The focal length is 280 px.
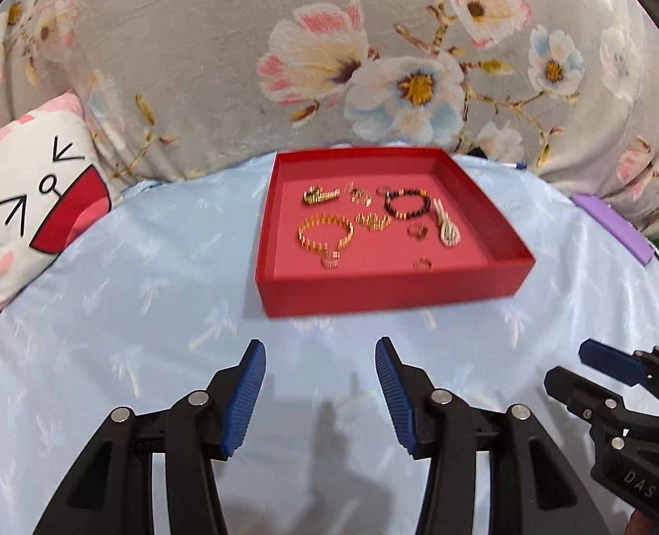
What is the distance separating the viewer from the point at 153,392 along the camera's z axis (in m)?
0.161

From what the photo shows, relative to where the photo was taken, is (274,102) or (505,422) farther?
(274,102)

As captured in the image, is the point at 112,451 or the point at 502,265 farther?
the point at 502,265

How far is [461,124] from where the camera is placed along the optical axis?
1.440 feet

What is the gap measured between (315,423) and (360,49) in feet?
1.568

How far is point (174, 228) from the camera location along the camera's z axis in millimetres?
326

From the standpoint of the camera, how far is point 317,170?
38.1 centimetres

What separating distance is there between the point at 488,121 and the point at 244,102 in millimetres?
455

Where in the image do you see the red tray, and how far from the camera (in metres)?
(391, 289), 0.207 metres

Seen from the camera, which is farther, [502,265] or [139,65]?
[139,65]

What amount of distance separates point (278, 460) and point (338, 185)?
1.103 ft

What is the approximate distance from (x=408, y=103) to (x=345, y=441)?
488 millimetres

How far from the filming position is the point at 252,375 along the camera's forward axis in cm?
9.6

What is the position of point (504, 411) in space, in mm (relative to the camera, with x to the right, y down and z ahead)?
(124, 100, 148)

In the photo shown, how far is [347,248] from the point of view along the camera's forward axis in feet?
0.935

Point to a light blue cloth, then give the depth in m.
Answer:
(146, 295), 0.242 m

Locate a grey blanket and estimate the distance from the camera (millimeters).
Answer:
(210, 59), 321 millimeters

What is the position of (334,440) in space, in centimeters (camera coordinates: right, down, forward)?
(0.4, 10.5, 14.5)

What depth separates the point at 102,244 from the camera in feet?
1.018

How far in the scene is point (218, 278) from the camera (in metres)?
0.261
